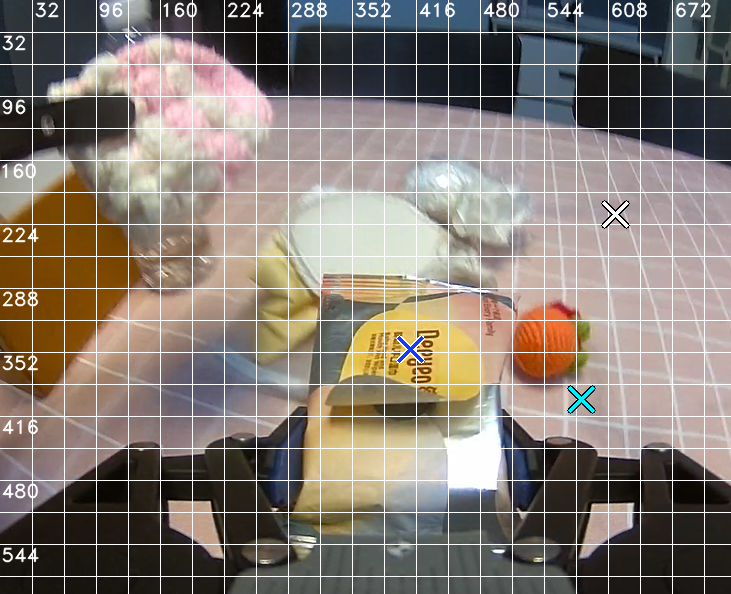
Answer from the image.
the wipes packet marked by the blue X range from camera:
134 mm
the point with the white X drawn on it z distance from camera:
420 mm
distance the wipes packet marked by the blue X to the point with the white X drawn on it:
388 mm
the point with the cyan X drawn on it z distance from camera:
249 mm
